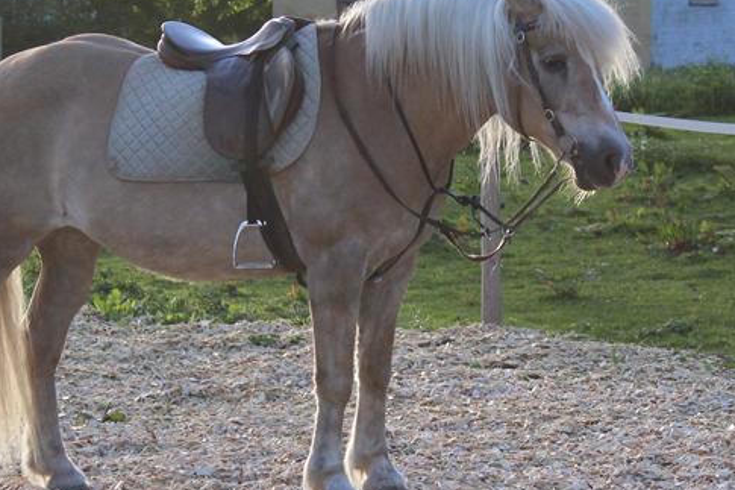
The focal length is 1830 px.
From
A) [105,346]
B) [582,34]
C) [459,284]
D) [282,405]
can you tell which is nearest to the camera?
[582,34]

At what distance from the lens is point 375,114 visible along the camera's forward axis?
641cm

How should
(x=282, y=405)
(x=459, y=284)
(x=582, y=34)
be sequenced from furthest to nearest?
(x=459, y=284), (x=282, y=405), (x=582, y=34)

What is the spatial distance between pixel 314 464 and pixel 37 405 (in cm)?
115

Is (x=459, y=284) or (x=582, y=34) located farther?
(x=459, y=284)

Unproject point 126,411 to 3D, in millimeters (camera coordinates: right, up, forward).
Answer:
(-1087, -752, 8389)

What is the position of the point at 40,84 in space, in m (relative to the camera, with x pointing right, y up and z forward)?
(-1.21, 0.60, 6.83)

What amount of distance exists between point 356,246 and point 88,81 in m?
1.25

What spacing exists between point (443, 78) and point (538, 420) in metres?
2.27

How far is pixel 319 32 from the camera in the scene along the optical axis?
6667mm

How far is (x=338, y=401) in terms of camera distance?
652cm

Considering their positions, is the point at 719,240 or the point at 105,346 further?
the point at 719,240

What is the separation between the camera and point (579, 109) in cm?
595

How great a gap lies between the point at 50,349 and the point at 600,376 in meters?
3.06

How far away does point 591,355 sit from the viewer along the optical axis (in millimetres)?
9562

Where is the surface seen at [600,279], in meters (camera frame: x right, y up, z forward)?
(1.53, -0.23, 11.97)

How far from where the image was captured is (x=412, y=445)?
7598 mm

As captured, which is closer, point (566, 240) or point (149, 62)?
point (149, 62)

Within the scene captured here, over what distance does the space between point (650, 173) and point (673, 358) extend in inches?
224

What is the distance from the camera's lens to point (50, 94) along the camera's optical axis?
681cm

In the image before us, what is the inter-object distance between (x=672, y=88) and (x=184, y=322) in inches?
416

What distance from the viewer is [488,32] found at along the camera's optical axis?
20.0 ft

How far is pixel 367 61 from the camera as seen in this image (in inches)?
253
